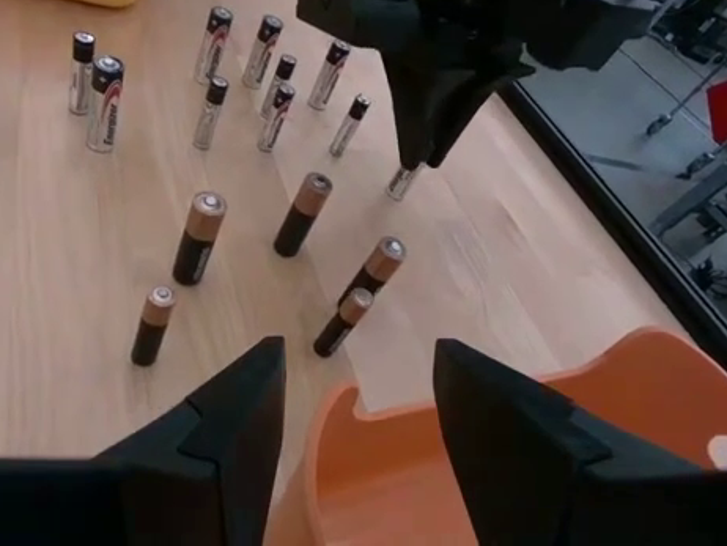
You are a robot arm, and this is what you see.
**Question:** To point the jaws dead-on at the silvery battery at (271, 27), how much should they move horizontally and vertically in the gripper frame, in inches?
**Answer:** Aligning the claw with the silvery battery at (271, 27) in the gripper's own frame takes 1.5in to the left and 3.3in up.

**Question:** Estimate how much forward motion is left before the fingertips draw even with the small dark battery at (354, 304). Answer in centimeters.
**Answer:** 9.0cm or so.

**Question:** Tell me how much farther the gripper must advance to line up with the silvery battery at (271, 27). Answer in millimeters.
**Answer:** Approximately 248mm.

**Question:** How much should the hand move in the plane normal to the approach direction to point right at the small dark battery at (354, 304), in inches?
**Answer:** The alignment correction needed for the small dark battery at (354, 304) in the gripper frame is 0.2in to the right and 1.2in down.

